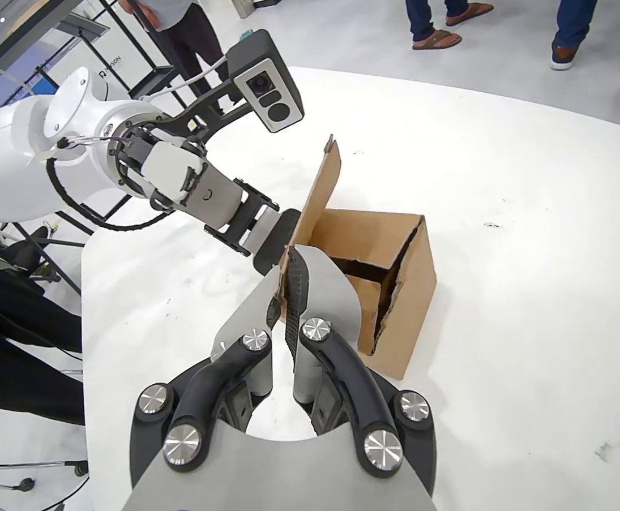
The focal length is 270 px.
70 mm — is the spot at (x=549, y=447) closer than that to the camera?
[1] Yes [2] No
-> 2
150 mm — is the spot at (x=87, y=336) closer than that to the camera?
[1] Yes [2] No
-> 2
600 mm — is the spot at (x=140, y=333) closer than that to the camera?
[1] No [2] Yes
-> 2
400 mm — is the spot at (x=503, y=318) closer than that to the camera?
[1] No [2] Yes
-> 2
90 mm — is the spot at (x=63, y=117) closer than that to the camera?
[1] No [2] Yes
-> 1
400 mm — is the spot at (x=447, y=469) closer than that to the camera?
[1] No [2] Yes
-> 2
